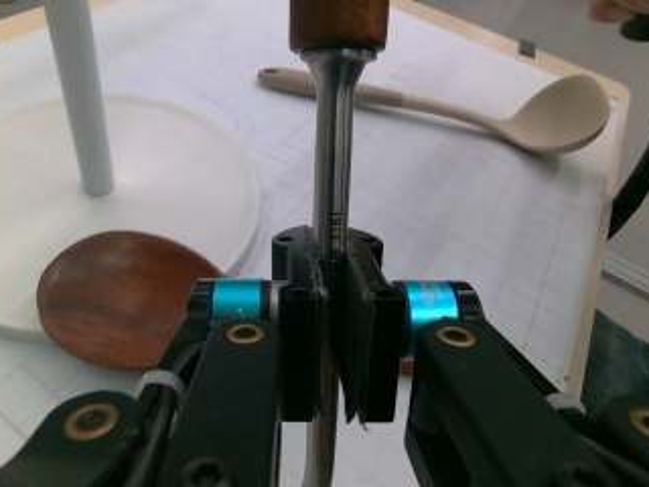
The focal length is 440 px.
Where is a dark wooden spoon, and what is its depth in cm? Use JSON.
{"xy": [116, 283], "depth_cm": 22.6}
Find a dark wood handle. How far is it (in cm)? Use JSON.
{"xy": [331, 25], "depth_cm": 8.6}
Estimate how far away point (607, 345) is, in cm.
35.6
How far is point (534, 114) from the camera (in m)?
0.402
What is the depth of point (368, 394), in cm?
7.5
